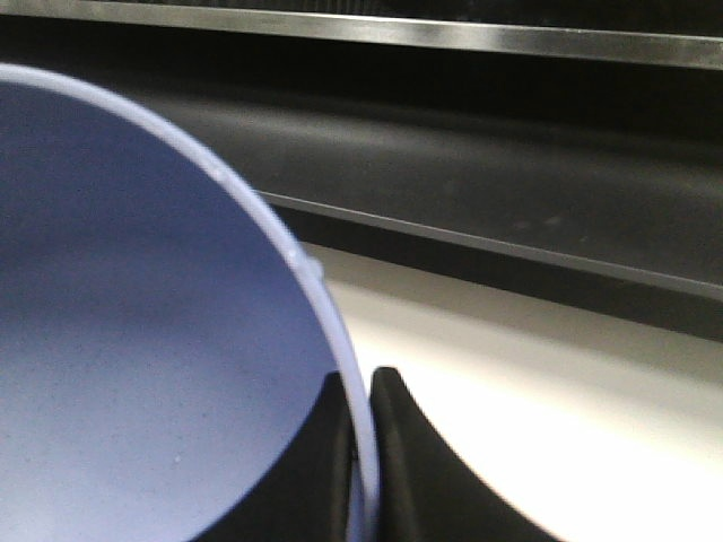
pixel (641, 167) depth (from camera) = 12.6 inches
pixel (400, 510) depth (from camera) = 2.6 inches
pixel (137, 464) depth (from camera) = 5.8 inches
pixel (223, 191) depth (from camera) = 4.8 inches
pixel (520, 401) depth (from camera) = 14.2 inches
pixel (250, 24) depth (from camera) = 12.8 inches
